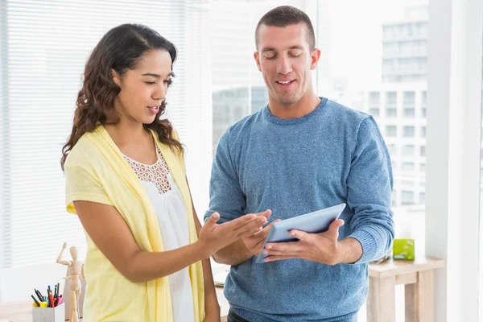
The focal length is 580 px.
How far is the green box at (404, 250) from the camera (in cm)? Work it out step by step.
Edge pixels: (392, 249), (414, 249)
True size ≈ 10.1 cm
Apparent size = 414 − 392 = 22 px
Depth = focal length × true size ÷ apparent size = 580 × 10.1 ÷ 22 = 266.3 cm
